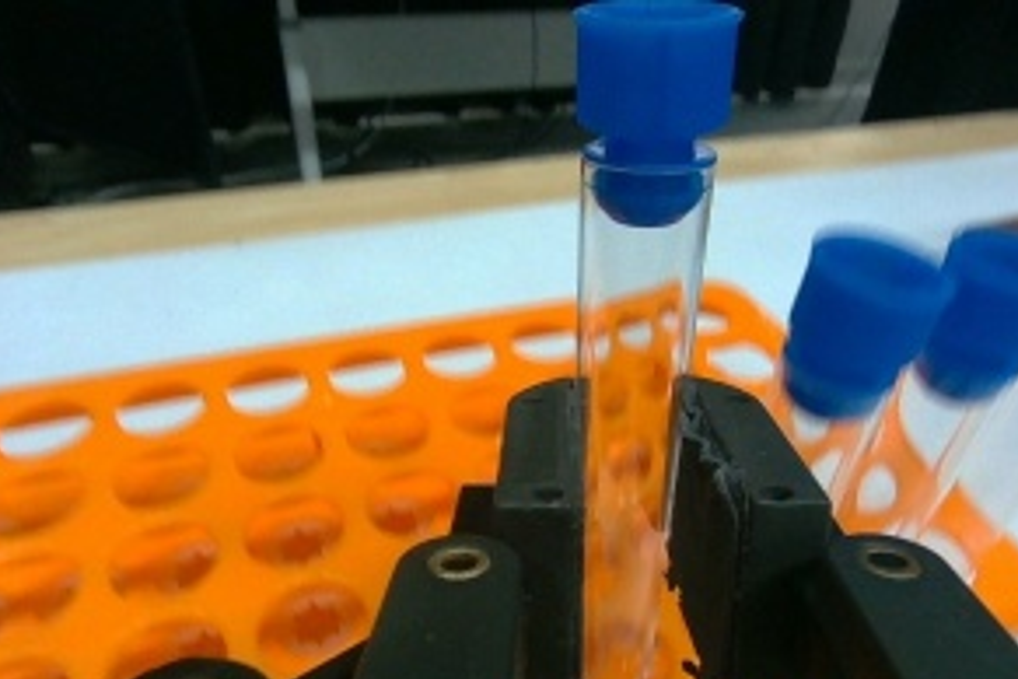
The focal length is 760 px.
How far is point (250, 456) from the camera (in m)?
0.157
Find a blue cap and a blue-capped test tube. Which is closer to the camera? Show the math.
Blue cap: pixel (872, 292), depth ≈ 8.2 cm
Blue-capped test tube: pixel (655, 47), depth ≈ 5.9 cm
Depths: 5.9 < 8.2
Closer to the camera: blue-capped test tube
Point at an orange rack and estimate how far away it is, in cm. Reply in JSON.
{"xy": [85, 530], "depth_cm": 13.9}
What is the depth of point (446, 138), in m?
2.004
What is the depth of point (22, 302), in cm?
27.5
